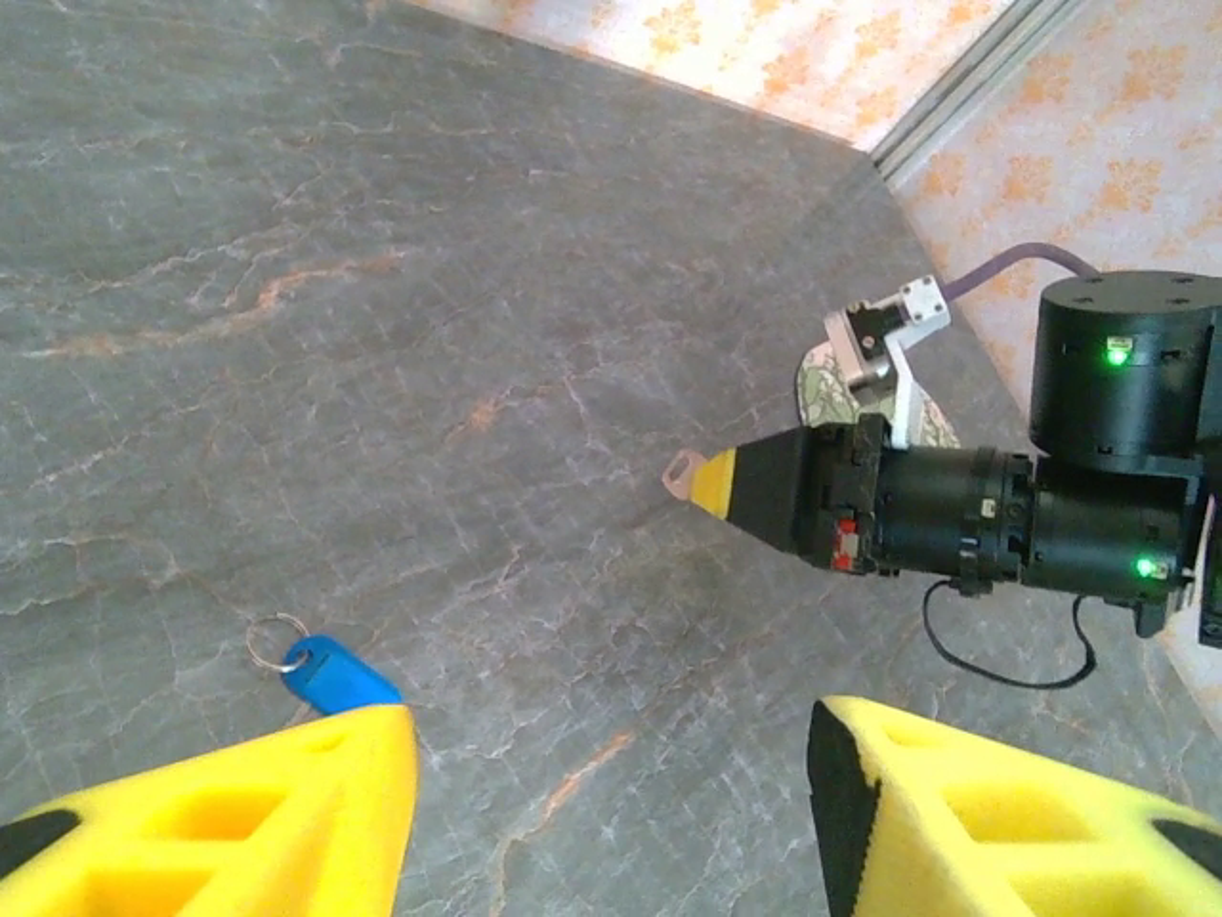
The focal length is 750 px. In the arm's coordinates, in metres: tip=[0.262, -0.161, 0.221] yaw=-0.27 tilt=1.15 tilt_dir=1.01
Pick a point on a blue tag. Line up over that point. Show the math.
Blue tag: pixel (333, 679)
Spot straight below the gripper: (278, 889)
Error right in the picture ~ 0.003 m
Error up in the picture ~ 0.069 m
Picture right, in the arm's axes = (cos(yaw), sin(yaw)) = (cos(-0.27), sin(-0.27)) = (0.964, -0.267)
Picture up, in the arm's axes = (-sin(yaw), cos(yaw)) = (0.267, 0.964)
Move = error right * picture right + error up * picture up = 0.003 * (0.964, -0.267) + 0.069 * (0.267, 0.964) = (0.021, 0.066) m
Goal = tip + move = (0.262, -0.161) + (0.021, 0.066) = (0.283, -0.095) m
Distance to move = sqrt(0.021**2 + 0.066**2) = 0.069 m
Lined up already (within 0.02 m)? 0.069 >= 0.02, so no
